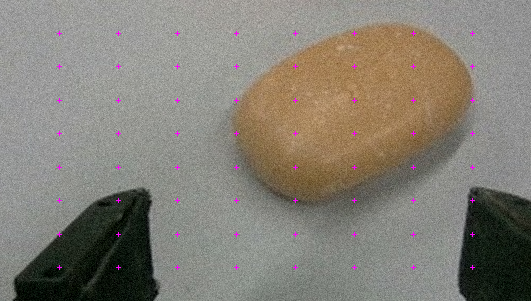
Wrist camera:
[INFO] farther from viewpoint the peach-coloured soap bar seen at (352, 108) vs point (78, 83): point (78, 83)
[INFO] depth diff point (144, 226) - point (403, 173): -80 mm
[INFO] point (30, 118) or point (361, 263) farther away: point (30, 118)
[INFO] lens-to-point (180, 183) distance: 163 mm
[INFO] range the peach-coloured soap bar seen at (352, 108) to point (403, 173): 37 mm
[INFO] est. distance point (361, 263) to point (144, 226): 83 mm
